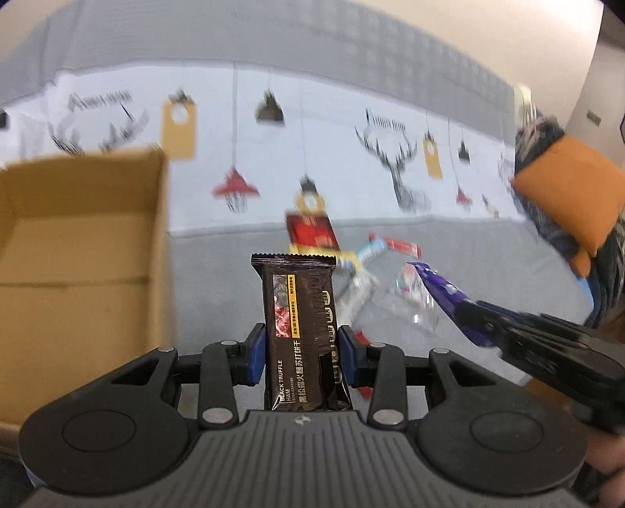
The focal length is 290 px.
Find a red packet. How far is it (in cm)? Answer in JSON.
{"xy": [307, 230], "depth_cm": 48.3}
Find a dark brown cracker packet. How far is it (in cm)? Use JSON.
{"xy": [302, 374], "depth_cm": 12.6}
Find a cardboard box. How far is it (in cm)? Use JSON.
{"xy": [85, 292], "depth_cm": 26.9}
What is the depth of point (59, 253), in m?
0.28
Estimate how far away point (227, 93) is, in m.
0.45
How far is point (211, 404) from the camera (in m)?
0.06
